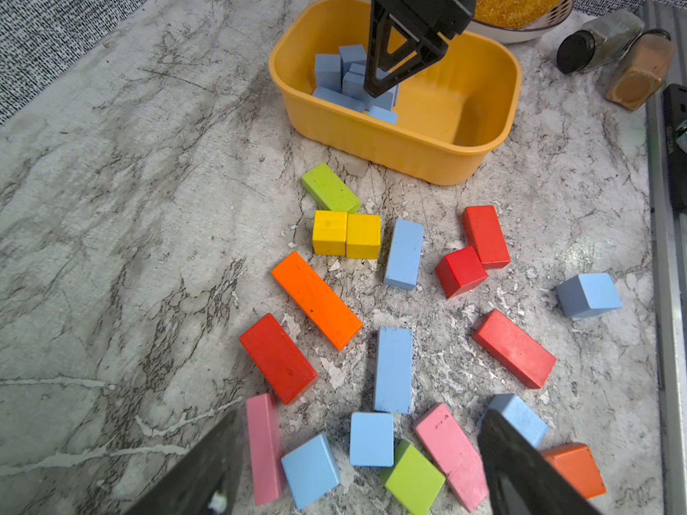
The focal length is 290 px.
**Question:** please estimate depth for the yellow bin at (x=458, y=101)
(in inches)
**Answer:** Approx. 14.2 in

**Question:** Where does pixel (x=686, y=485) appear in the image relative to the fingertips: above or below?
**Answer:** Below

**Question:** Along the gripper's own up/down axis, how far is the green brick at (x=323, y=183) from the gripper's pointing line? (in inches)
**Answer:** Up 0.7 in

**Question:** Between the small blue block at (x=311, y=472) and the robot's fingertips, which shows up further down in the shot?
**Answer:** The small blue block at (x=311, y=472)

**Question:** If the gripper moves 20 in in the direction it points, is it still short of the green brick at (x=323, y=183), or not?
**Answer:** No

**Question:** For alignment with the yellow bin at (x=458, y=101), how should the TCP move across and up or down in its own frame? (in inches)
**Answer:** Right 4.9 in, up 3.3 in

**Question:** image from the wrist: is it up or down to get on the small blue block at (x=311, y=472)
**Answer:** Down

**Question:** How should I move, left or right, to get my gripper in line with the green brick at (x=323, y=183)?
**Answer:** Left

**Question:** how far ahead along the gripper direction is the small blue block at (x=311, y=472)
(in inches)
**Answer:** Approx. 1.8 in

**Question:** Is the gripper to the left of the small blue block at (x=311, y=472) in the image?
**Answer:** No

